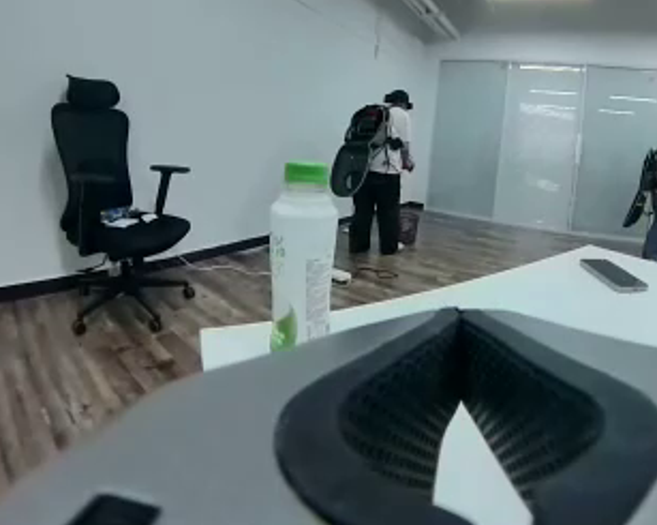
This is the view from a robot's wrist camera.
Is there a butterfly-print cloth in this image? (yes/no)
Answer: No.
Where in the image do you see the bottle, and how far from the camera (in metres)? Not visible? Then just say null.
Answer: (300,260), 0.31 meters
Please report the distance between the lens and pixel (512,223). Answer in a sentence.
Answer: Looking through the camera, pixel (512,223) is about 4.08 meters away.
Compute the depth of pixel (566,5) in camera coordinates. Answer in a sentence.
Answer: Seen from the camera, pixel (566,5) lies at a depth of 2.55 meters.
